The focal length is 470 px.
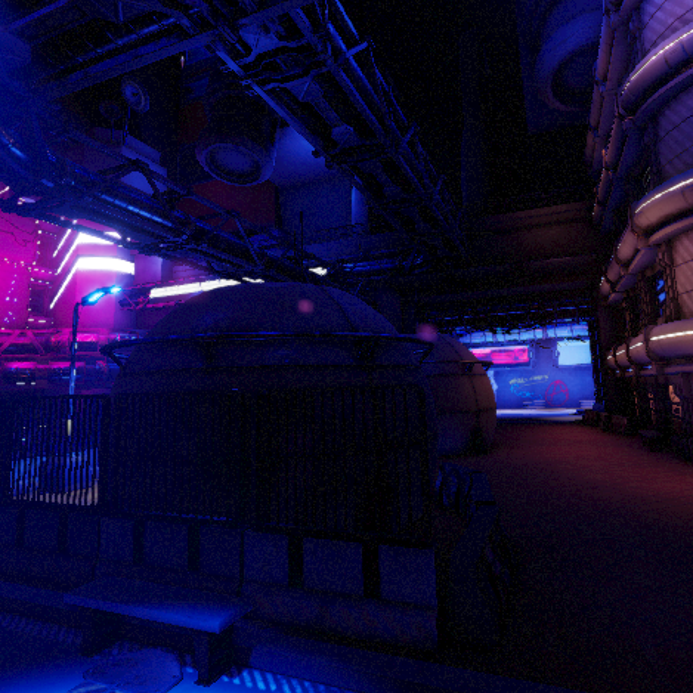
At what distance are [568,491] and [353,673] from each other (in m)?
9.29

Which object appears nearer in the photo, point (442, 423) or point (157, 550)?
point (157, 550)

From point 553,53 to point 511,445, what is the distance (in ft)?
70.1

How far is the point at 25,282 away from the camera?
137 ft

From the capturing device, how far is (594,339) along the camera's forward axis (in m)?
38.0

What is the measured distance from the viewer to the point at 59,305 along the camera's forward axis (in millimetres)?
44659

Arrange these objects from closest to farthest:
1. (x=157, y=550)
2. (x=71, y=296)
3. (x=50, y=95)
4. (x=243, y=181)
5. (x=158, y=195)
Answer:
(x=157, y=550) → (x=50, y=95) → (x=158, y=195) → (x=243, y=181) → (x=71, y=296)

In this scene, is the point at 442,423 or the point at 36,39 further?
the point at 442,423

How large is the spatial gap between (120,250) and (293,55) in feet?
130

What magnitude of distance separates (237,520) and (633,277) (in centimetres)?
2270

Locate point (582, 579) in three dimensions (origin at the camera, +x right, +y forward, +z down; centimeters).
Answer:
(337, 686, 328)

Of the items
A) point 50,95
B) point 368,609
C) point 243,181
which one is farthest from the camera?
point 243,181

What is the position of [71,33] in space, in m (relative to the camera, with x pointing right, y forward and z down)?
(-4.71, 7.90, -5.40)

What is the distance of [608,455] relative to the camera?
17670 mm

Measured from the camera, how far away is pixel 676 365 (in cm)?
1563

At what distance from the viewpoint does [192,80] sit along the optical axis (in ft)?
180

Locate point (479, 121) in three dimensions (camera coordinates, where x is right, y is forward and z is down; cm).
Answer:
(1134, 3879, -1921)

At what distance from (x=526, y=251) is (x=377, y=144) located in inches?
814

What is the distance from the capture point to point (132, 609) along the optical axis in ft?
17.5

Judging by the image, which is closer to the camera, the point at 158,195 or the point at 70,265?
the point at 158,195

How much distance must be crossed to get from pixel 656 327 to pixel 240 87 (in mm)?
32178

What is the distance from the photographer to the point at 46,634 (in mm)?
6198

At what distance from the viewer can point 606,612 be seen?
5893 mm
